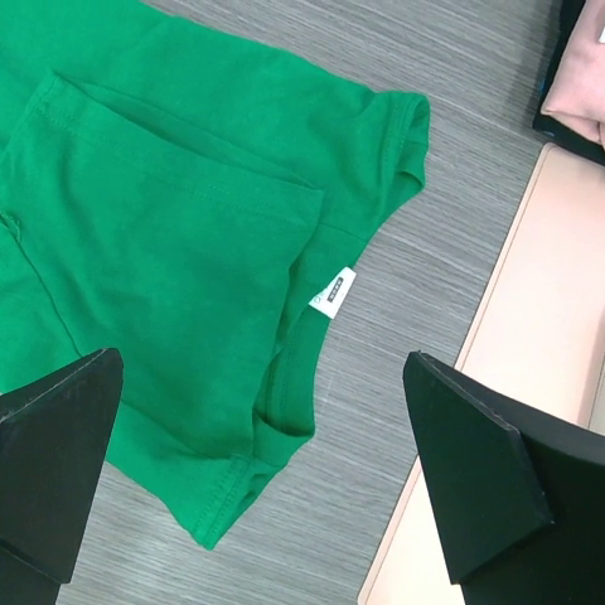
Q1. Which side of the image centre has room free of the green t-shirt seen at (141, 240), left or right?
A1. right

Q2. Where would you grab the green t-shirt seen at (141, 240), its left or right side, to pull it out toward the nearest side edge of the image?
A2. left

